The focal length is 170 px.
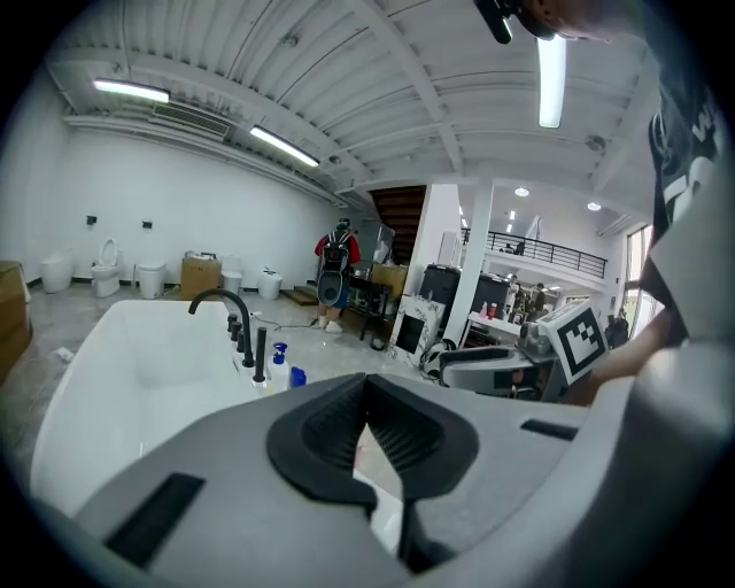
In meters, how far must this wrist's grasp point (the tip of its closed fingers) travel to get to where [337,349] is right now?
2.041

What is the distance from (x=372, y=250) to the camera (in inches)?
130.62

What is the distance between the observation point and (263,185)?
9.427ft

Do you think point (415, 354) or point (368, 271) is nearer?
point (415, 354)

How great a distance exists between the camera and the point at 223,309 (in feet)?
3.097

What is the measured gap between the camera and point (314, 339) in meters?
2.115

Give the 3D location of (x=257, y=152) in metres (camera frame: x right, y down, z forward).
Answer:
(-2.150, -2.759, 2.522)

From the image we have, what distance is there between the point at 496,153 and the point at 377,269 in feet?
8.139

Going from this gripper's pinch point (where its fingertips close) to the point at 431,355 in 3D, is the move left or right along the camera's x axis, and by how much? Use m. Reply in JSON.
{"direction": "right", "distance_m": 0.720}

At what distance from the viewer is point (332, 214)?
4.461 metres

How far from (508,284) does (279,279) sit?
3.934 m

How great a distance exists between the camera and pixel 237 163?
2261 millimetres

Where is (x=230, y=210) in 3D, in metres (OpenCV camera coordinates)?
(-2.540, -1.508, 2.555)

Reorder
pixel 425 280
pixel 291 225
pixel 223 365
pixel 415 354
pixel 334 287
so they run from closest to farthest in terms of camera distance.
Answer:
pixel 223 365
pixel 415 354
pixel 334 287
pixel 425 280
pixel 291 225

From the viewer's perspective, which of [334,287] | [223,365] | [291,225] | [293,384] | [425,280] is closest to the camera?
[293,384]

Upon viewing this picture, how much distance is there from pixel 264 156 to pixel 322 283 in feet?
10.081

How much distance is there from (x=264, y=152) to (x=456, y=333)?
15.090 ft

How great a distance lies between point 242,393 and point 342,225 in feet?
7.288

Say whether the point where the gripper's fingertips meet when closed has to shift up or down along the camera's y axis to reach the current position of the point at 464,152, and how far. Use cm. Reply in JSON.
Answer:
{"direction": "up", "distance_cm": 198.5}

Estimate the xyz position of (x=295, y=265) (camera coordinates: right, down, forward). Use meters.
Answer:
(-1.751, -0.634, 4.062)

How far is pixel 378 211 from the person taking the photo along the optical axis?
3932 millimetres

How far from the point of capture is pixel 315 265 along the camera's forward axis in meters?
4.519

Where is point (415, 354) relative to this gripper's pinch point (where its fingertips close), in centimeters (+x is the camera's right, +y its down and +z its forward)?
(56.5, 69.3, 183.4)

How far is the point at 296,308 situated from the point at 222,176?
286.3 cm

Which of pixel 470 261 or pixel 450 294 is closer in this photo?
pixel 470 261

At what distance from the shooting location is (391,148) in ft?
7.218

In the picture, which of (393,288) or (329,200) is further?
(329,200)
